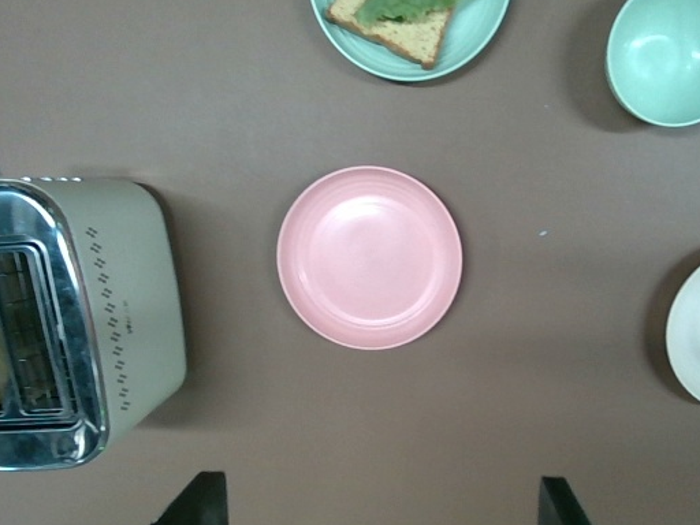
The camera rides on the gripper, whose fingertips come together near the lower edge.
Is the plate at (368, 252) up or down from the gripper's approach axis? up
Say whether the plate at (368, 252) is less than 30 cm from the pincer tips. no
